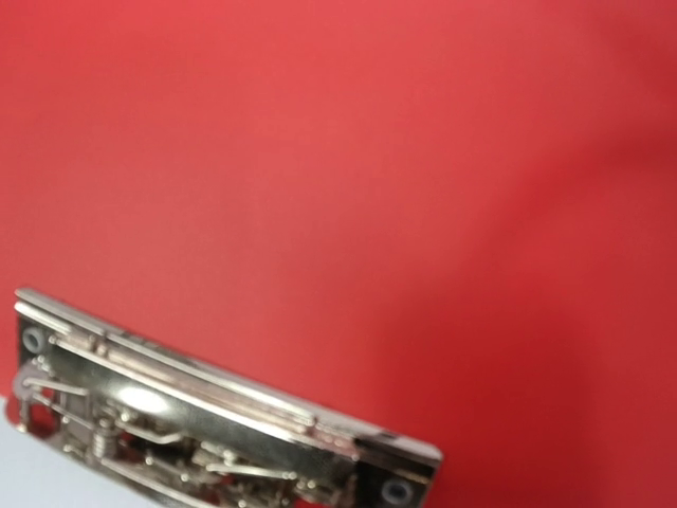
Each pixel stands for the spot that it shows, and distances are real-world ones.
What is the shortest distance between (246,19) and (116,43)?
0.03m

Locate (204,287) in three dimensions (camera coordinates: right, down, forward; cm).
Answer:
(-2.6, 0.7, 10.6)

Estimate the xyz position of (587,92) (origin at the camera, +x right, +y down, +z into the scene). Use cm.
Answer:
(4.6, -2.9, 9.0)

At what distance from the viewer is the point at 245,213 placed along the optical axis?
103 mm

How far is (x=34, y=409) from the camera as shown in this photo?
0.360 feet

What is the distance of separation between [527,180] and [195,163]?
64 mm

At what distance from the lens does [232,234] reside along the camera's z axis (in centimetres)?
10.4

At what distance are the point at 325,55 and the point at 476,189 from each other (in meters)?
0.04

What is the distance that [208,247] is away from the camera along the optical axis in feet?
0.34

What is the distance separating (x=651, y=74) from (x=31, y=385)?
0.14m

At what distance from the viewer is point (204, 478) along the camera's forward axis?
0.10 metres

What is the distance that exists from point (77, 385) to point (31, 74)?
7.2 centimetres

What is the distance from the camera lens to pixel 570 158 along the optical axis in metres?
0.09

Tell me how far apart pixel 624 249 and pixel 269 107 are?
0.07 meters

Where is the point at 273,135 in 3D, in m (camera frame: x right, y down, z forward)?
(-0.011, -0.023, 0.102)

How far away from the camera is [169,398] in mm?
102

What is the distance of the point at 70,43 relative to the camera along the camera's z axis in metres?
0.11

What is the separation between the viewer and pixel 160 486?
0.10m
